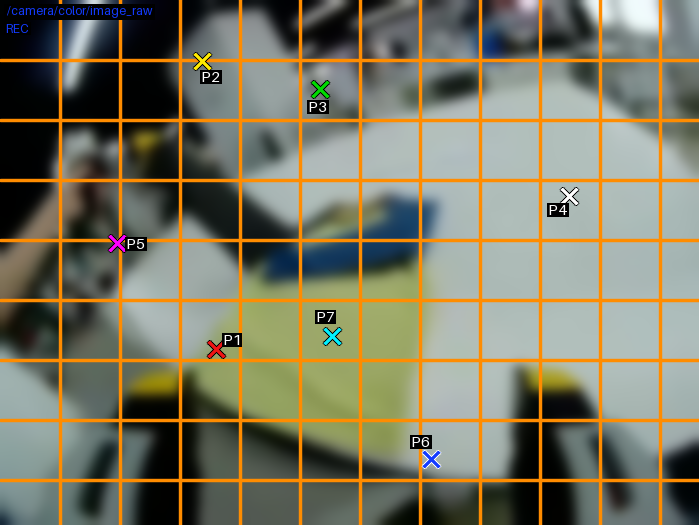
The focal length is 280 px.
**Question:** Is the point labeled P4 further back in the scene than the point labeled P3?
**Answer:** no

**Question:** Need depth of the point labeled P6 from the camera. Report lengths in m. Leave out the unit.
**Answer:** 0.179

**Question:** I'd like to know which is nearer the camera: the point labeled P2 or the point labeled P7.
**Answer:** point labeled P7

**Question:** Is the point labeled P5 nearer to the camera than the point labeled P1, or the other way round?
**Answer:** point labeled P1

